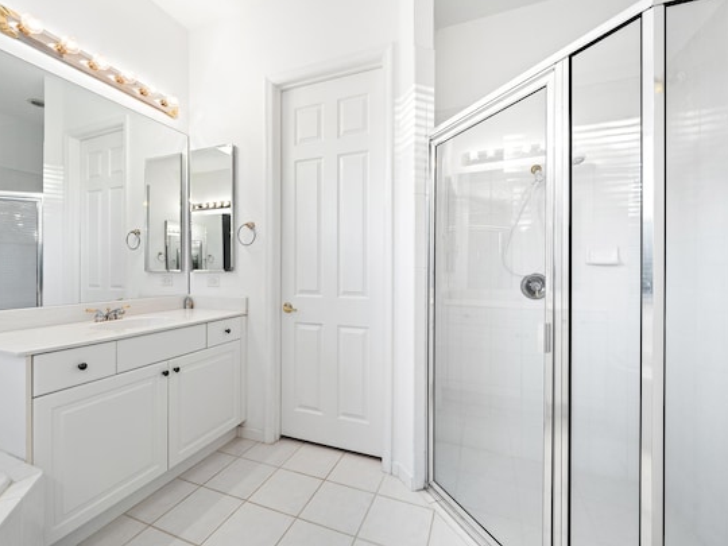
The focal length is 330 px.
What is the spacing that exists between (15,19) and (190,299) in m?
1.67

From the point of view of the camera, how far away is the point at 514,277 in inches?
54.0

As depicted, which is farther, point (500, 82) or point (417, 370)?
point (500, 82)

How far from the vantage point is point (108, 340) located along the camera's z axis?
1339 millimetres

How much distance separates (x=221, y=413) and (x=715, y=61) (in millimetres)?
2582

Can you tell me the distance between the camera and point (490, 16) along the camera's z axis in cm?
210

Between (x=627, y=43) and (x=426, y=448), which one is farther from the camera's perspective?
(x=426, y=448)

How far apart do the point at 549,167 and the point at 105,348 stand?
185cm

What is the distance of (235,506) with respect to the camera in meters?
1.56

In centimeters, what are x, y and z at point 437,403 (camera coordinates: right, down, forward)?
(37, 66, 171)

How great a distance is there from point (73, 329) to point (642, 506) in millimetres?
2239

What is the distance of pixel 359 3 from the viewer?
1.94 meters

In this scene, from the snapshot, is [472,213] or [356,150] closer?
[472,213]

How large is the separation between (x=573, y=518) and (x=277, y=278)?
1818 millimetres

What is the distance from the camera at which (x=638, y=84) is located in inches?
37.2

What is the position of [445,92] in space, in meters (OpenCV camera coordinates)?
(0.52, -1.16, 2.16)

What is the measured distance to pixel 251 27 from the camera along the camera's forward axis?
7.24 feet

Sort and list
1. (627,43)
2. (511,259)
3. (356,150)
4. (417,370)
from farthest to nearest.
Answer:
(356,150) → (417,370) → (511,259) → (627,43)

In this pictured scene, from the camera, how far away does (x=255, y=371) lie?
7.17 feet

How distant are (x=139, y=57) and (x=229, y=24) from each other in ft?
2.12

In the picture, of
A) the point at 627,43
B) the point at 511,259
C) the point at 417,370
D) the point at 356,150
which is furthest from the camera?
the point at 356,150

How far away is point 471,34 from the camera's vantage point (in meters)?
2.13

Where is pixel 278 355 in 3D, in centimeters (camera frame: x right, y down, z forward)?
(-58, 55, 220)
